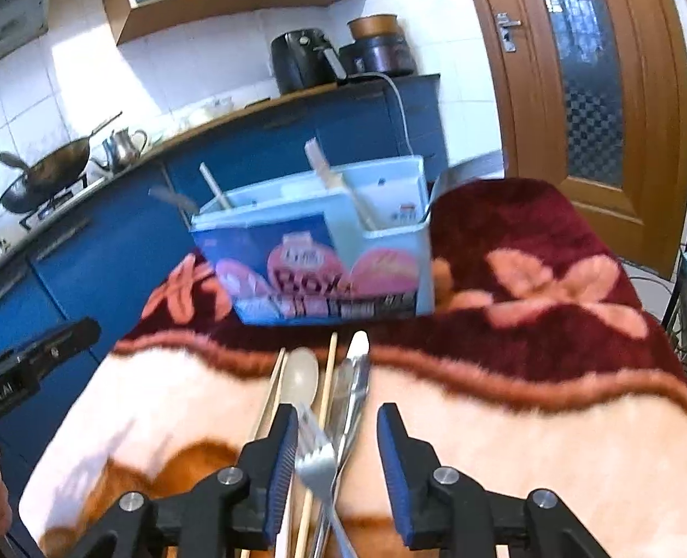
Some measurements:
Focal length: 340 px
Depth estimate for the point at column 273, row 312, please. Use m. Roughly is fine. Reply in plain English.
Roughly 0.29 m from the viewpoint.
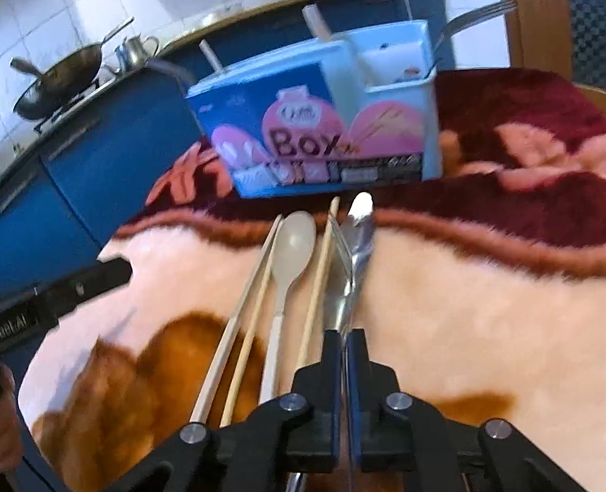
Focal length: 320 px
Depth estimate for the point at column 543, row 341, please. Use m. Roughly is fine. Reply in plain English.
Roughly 0.11 m from the viewpoint.
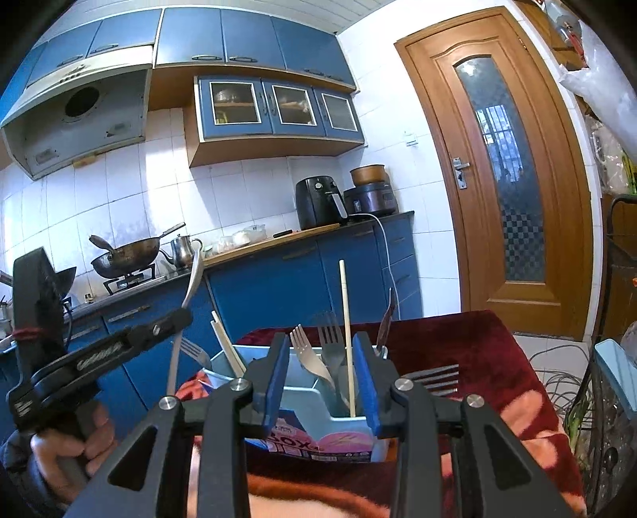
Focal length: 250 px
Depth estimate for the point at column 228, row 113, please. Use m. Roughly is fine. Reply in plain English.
Roughly 0.91 m from the viewpoint.
